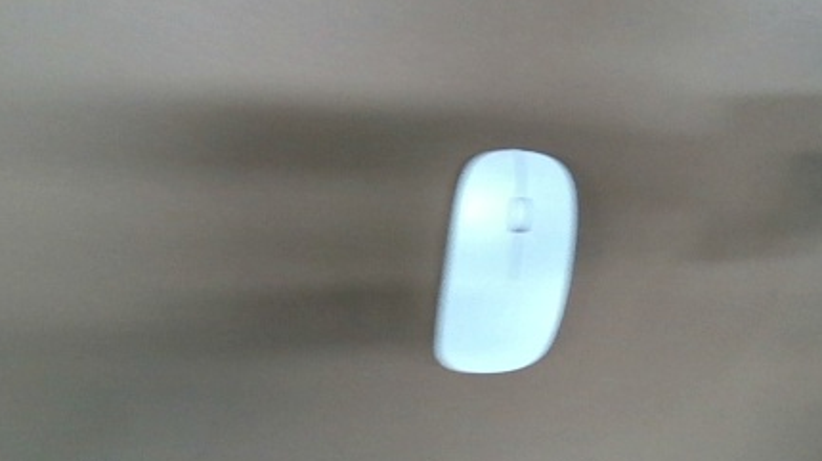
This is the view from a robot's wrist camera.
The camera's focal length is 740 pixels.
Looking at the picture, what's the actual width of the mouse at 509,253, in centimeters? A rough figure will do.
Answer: 6 centimeters
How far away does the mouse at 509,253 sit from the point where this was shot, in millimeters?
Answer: 336 millimeters
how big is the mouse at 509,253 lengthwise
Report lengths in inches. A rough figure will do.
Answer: 4 inches
